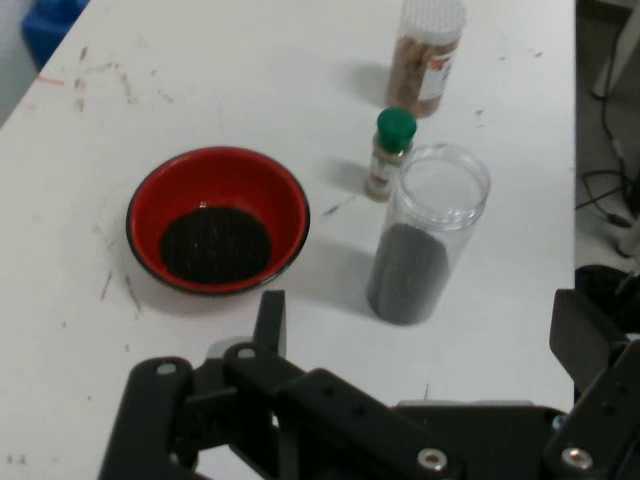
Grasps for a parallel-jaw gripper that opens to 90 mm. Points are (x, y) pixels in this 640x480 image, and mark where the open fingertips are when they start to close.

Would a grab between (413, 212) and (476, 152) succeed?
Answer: No

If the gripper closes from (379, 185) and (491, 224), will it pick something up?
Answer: Yes

